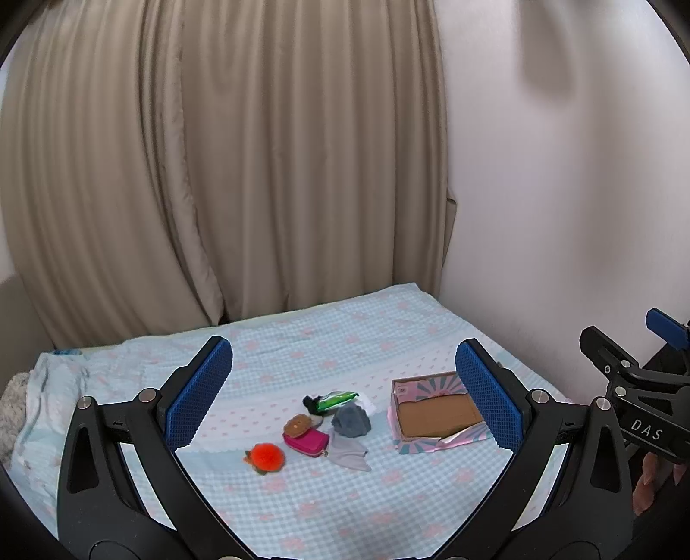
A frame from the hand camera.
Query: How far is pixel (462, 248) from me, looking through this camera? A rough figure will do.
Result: 116 cm.
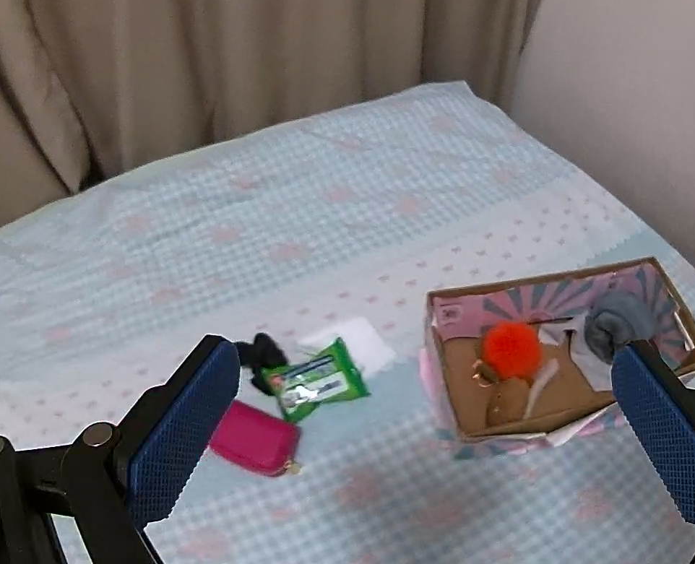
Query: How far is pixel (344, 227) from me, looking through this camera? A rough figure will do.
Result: 78 cm.
